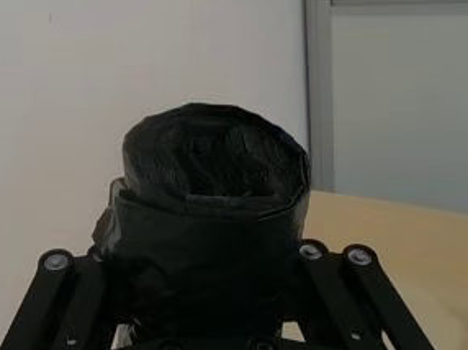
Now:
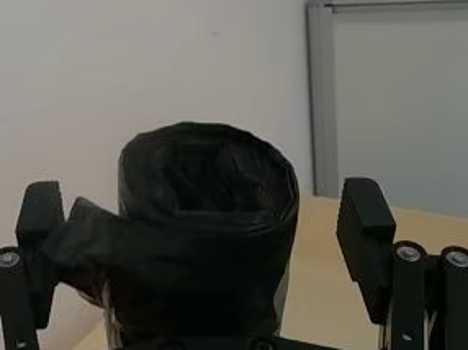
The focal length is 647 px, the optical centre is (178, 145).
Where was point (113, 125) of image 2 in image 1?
[110, 118]
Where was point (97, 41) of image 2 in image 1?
[94, 33]
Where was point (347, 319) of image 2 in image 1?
hidden
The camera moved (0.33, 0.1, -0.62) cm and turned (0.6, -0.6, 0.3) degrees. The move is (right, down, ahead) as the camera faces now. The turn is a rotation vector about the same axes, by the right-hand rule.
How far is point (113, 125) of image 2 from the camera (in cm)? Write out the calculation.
In image 1: (110, 118)
Lens distortion: small
Without the rotation = (110, 118) rotated by (-0.6, 0.6, -0.3) degrees = (117, 125)
Disparity in x = 117 - 113 = 4 px, too small to triangulate
Depth by eye ~ 45.8 cm
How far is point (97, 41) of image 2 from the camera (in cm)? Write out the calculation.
In image 1: (94, 33)
Lens distortion: small
Without the rotation = (94, 33) rotated by (-0.6, 0.6, -0.3) degrees = (100, 41)
Disparity in x = 100 - 97 = 3 px, too small to triangulate
Depth by eye ~ 44.0 cm
